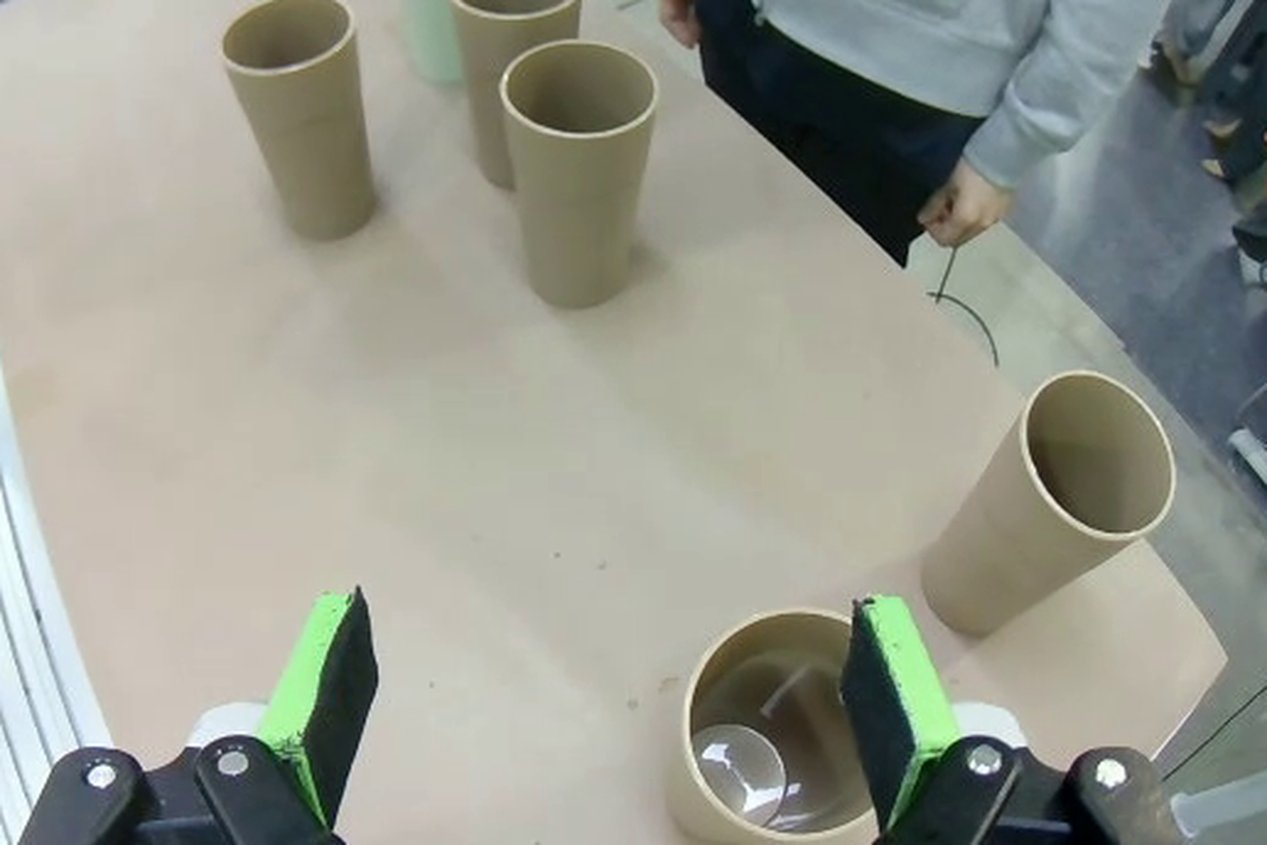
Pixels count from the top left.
Prompt: Horizontally speaking, is the tan cup located at [578, 99] between the tan-brown cup located at [1007, 566] and the right edge of the image?
Response: no

Prompt: After a left-right mirror of this image, would the tan-brown cup located at [1007, 566] sit in the left or right half?
Response: left

